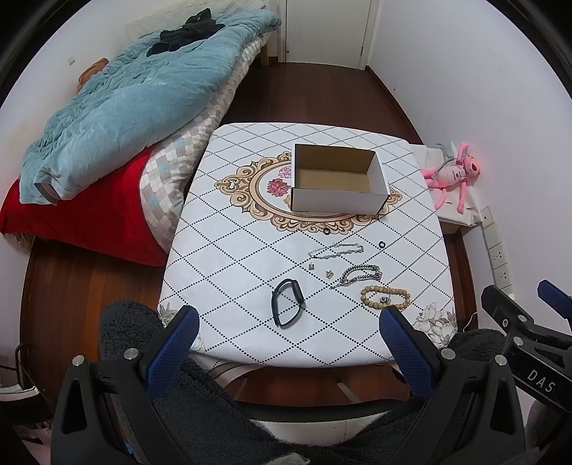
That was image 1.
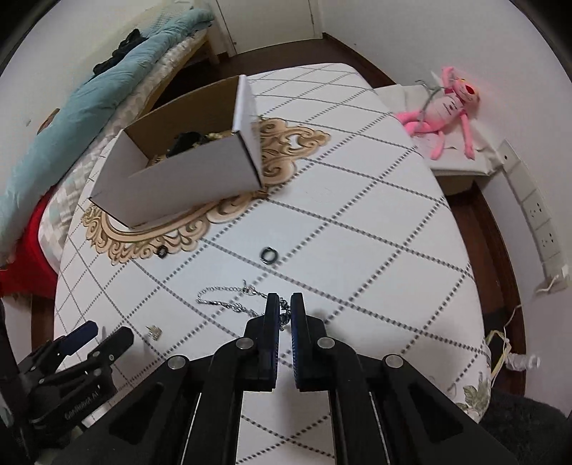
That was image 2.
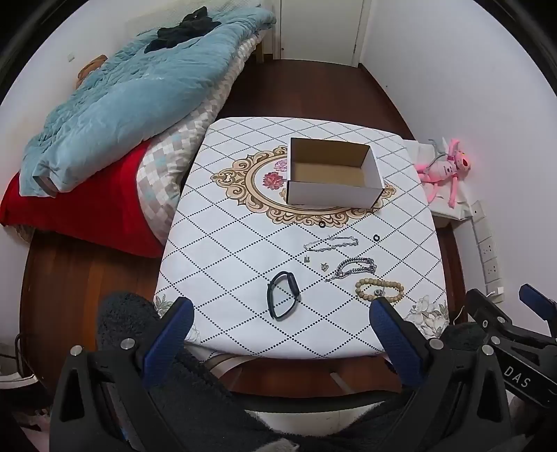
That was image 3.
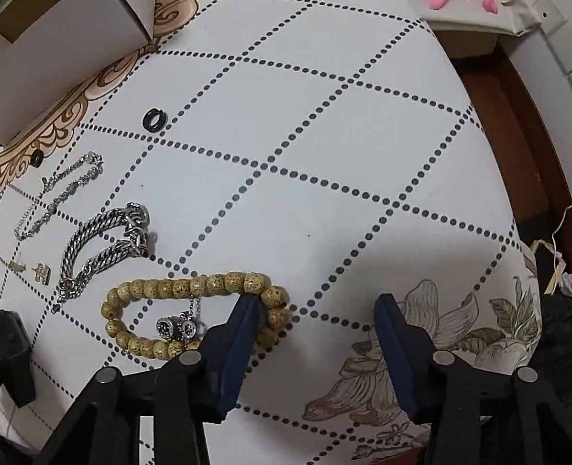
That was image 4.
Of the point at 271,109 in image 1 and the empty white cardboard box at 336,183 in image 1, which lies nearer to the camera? Pretty sure it's the empty white cardboard box at 336,183 in image 1.
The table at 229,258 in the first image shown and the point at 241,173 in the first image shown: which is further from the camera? The farther one is the point at 241,173 in the first image shown.
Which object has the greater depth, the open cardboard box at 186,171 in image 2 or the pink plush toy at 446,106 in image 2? The pink plush toy is further away.
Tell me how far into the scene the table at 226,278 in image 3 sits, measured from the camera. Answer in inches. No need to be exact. Looks like 14 inches.
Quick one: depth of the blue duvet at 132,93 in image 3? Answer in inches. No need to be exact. It's roughly 14 inches from the lens.
